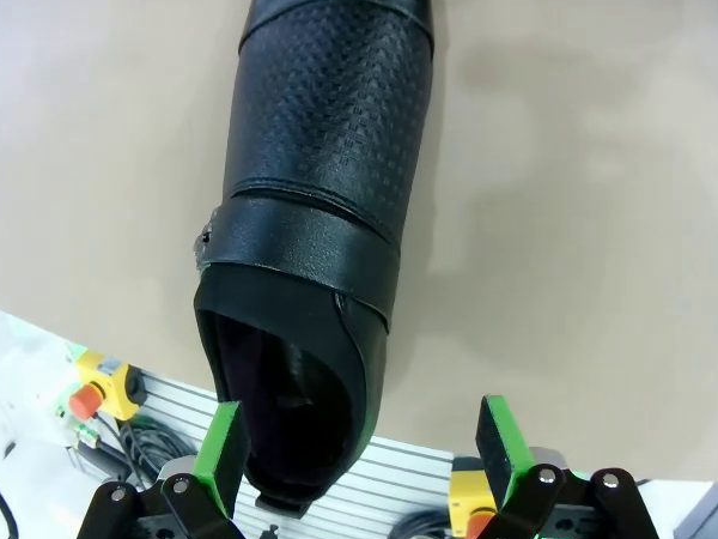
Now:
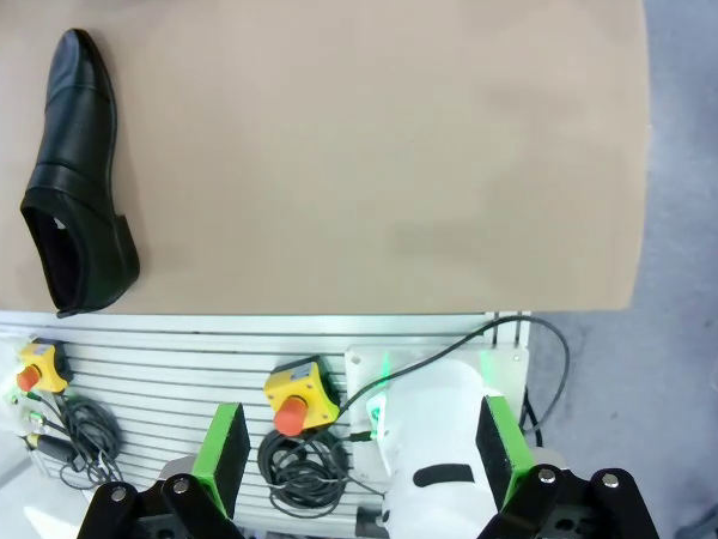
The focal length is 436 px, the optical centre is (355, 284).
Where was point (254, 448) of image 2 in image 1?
[380, 521]
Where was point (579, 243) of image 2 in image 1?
out of view
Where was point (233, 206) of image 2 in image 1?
[598, 334]
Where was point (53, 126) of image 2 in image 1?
[297, 86]
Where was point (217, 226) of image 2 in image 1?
[555, 356]
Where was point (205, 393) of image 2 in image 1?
hidden
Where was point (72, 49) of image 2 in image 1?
out of view
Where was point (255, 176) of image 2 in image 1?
[651, 301]
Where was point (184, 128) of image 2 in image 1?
[567, 178]
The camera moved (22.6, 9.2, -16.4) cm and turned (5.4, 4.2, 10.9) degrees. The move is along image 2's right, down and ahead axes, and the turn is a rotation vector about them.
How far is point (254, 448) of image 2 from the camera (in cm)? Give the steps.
Same point in image 1: (380, 521)
Lens distortion: too large to triangulate
Estimated depth ≈ 66.7 cm
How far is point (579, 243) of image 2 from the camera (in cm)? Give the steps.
Same point in image 1: out of view, so can't triangulate
Estimated depth ≈ 35.2 cm
